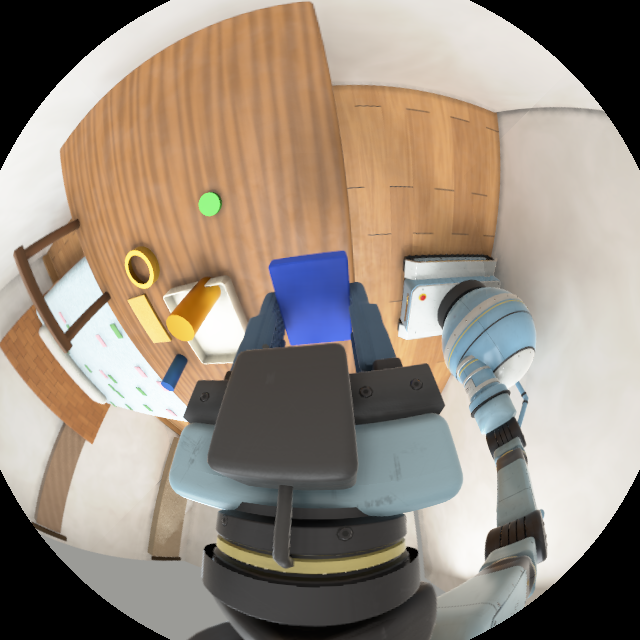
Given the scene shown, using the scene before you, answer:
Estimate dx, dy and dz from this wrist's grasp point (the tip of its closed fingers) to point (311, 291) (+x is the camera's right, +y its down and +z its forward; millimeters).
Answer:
(-2, -6, -20)

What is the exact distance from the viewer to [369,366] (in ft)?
0.290

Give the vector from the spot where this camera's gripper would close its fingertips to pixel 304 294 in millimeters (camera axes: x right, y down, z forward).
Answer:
(-7, -4, -18)

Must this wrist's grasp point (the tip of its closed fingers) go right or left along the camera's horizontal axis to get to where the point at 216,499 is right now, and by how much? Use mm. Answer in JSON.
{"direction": "left", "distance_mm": 27}

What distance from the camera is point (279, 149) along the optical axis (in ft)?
0.690

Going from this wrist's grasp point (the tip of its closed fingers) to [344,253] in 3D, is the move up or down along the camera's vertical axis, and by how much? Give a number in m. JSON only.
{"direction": "up", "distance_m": 0.028}

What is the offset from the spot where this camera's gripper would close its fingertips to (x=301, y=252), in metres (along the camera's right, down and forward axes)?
(-0.024, -0.087, 0.146)

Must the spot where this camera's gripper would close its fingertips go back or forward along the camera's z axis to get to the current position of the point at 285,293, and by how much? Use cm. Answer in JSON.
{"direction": "back", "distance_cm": 1.9}

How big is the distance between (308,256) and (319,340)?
2.61 inches

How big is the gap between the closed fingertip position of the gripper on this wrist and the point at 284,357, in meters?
0.106

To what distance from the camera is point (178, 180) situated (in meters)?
0.219

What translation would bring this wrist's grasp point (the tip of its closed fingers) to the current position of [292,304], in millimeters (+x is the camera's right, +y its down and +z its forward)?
(-16, 2, -13)

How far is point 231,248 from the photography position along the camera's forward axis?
29.5 cm

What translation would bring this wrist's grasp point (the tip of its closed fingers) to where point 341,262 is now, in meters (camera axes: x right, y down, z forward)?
(0.016, -0.022, -0.032)

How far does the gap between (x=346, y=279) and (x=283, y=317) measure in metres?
0.053

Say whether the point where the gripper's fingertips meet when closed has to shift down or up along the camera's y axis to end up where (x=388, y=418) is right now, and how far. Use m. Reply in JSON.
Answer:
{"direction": "down", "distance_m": 0.043}

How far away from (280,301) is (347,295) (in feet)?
0.149

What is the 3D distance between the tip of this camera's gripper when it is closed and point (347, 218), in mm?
178

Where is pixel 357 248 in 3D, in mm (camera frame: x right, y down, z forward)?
(203, -386, 1094)

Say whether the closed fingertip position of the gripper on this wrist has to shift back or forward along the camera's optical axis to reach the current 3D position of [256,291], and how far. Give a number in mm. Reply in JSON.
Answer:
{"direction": "forward", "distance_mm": 186}
